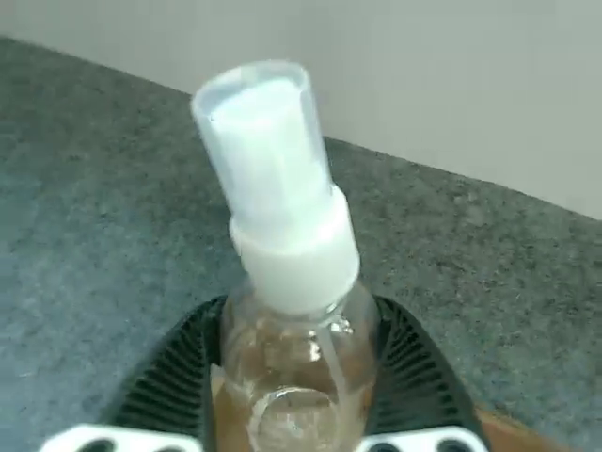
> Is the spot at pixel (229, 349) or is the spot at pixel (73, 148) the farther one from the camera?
the spot at pixel (73, 148)
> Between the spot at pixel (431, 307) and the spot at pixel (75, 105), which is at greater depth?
the spot at pixel (75, 105)
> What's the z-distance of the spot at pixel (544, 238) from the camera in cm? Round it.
approx. 24 cm
